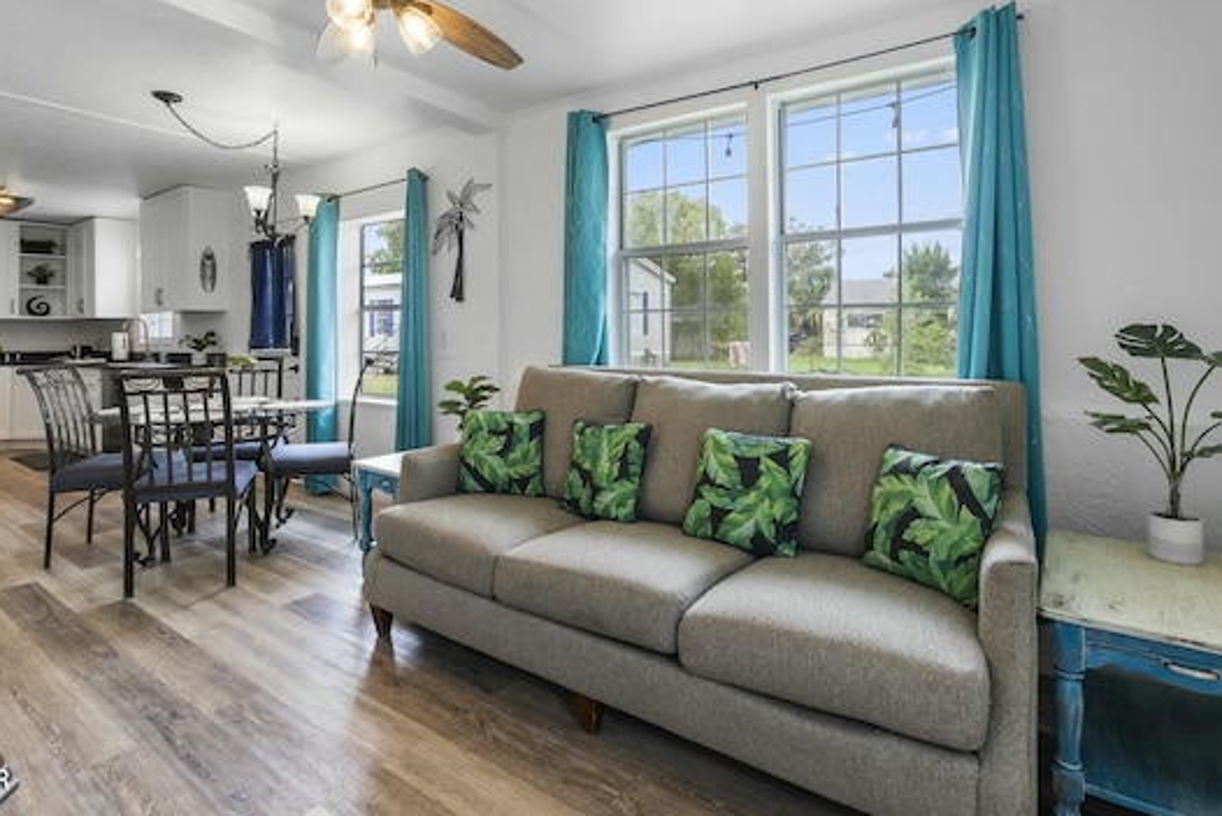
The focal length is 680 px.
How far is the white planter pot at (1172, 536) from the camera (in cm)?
195.5
